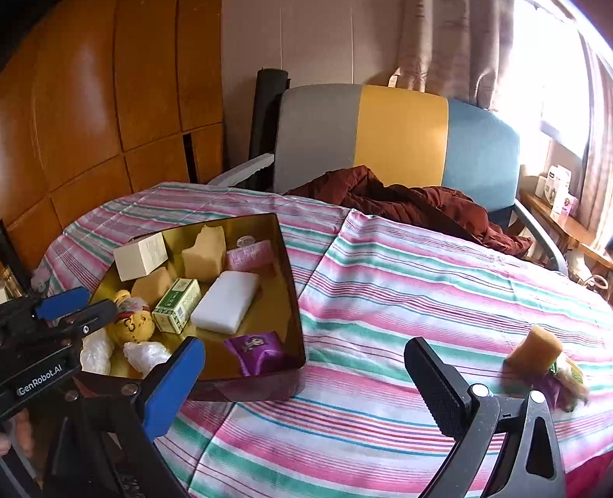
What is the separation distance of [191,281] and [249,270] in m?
0.084

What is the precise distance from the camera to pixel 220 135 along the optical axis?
1.327 meters

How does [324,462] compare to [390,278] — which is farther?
[390,278]

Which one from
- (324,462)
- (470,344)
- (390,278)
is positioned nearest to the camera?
(324,462)

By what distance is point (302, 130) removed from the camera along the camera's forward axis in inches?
39.10

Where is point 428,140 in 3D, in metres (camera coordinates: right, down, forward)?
(0.491, -0.447, 0.812)

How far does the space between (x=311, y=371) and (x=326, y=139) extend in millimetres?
964

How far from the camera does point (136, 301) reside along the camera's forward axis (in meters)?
0.219

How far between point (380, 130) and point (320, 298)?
0.842 meters

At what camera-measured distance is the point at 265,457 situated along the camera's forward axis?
0.140 metres

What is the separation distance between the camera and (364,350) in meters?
0.235

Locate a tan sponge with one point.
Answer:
[533,348]

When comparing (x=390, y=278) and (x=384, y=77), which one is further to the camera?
(x=384, y=77)

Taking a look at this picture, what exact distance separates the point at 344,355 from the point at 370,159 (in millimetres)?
877

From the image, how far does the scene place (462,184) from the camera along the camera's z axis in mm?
812

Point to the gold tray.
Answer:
[294, 306]

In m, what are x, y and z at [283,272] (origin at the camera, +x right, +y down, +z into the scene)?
(-0.030, 0.030, 0.312)

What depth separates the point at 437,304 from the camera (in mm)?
290

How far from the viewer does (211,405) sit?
17.8 cm
